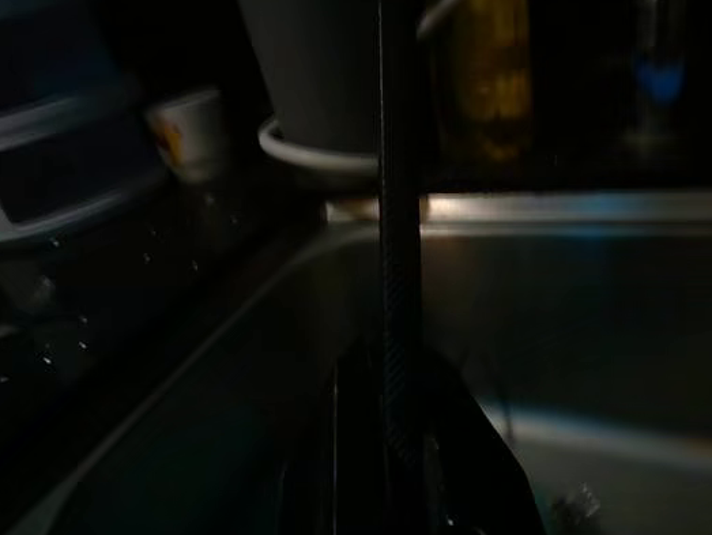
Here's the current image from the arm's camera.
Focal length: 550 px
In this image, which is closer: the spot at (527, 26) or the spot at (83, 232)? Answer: The spot at (527, 26)
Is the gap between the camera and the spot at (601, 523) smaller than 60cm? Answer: Yep
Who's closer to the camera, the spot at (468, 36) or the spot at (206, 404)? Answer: The spot at (206, 404)
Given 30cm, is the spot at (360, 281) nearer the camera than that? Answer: Nope
